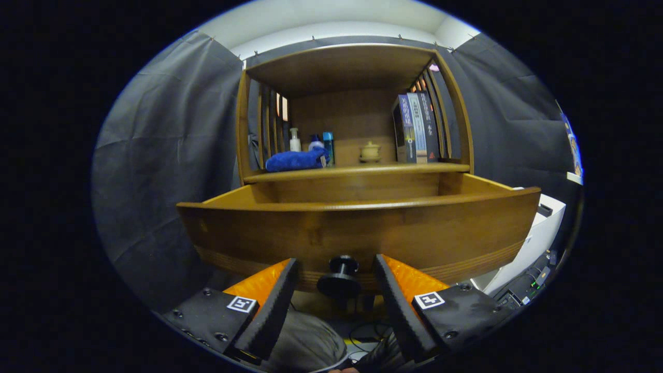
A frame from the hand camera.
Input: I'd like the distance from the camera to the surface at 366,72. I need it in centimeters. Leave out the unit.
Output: 51.0
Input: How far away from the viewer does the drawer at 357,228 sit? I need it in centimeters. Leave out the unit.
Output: 15.1
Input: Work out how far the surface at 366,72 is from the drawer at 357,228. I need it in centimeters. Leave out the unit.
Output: 70.5
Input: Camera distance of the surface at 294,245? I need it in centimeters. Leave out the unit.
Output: 16.8
